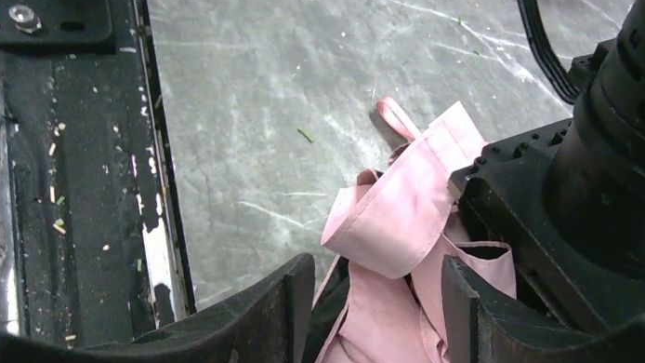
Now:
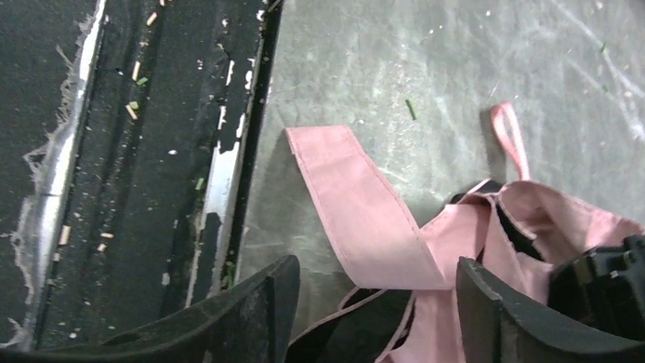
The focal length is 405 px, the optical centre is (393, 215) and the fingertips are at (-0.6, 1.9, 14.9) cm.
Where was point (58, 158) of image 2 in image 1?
[6, 289]
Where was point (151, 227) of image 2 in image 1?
[107, 316]
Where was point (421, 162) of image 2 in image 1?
[331, 174]
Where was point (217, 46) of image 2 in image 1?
[116, 149]
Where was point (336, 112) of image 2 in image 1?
[239, 162]
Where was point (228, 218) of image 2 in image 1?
[174, 284]
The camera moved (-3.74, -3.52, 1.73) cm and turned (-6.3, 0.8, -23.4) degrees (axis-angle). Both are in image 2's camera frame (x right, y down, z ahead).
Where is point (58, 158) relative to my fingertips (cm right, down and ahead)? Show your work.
Same point in image 1: (6, 289)
Lens distortion: small
Corrected for the turn = (6, 289) rotated by (6.3, -0.8, 23.4) degrees = (4, 82)
Shift in y = 82 - 158 = -76 px
Pixels from centre = 82 - 215 = -133 px
Depth = (focal length · move down - pixels from centre · move ahead) / shift = (405 · (-3.52) - (-133) · 1.73) / (-76) = (-1425.6 - (-230.09)) / (-76) = -1195.51 / (-76) = 15.7 cm
Right of the camera ≈ -13.2 cm
Down from the camera ≈ -2.3 cm
Offset = (right, down, depth) - fingertips = (-13.2, -2.3, 15.7) - (-0.6, 1.9, 14.9) = (-12.6, -4.2, 0.8) cm
Is that point where the fingertips would close? no
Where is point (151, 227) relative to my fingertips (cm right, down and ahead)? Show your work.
Same point in image 1: (107, 316)
Lens distortion: small
Corrected for the turn = (107, 316) rotated by (6.3, -0.8, 23.4) degrees = (92, 149)
Shift in y = 149 - 227 = -78 px
Pixels from centre = 149 - 215 = -66 px
Depth = (focal length · move down - pixels from centre · move ahead) / shift = (405 · (-3.52) - (-66) · 1.73) / (-78) = (-1425.6 - (-114.18)) / (-78) = -1311.42 / (-78) = 16.8 cm
Right of the camera = (x - centre x) · depth / focal length = (151 - 393) · 16.8 / 405 = -10.0 cm
Down from the camera = (y - centre y) · depth / focal length = (227 - 215) · 16.8 / 405 = 0.5 cm
Offset = (right, down, depth) - fingertips = (-10.0, 0.5, 16.8) - (-0.6, 1.9, 14.9) = (-9.4, -1.4, 1.9) cm
Is that point where the fingertips would close? no
